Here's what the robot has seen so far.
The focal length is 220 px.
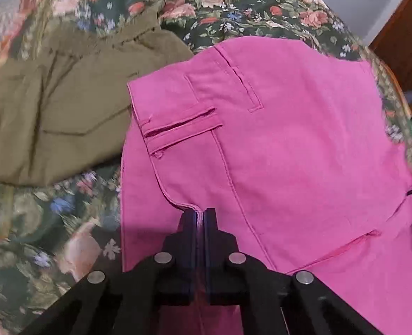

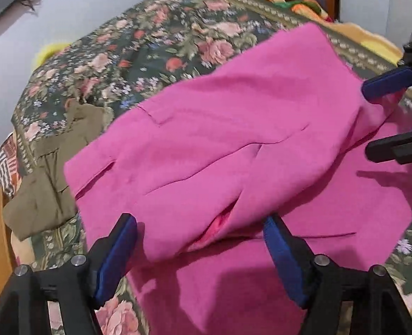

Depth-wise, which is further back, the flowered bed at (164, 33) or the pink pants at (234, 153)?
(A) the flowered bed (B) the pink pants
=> A
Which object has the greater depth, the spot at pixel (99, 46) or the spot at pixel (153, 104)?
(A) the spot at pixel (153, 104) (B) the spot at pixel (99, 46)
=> B
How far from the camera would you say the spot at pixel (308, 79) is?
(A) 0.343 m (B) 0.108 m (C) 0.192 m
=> C
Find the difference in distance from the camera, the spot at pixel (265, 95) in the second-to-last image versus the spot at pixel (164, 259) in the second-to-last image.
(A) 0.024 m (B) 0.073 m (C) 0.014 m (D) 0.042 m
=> B
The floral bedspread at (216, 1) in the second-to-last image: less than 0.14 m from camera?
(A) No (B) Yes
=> A
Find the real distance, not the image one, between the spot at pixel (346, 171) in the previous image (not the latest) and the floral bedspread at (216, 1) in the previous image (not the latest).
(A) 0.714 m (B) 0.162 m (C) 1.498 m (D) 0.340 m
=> D
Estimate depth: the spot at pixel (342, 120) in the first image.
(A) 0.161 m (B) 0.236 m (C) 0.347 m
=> A
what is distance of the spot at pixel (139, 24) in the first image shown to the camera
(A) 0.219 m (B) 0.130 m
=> A
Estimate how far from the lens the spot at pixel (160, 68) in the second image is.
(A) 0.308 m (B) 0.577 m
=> A
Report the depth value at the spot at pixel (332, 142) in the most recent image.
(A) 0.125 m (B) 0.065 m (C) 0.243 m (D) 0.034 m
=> A
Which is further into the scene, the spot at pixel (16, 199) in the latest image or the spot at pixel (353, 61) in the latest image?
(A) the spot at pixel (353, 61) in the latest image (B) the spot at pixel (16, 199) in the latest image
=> B
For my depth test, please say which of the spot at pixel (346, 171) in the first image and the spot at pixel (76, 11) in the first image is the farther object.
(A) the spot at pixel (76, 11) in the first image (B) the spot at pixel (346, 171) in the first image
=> A
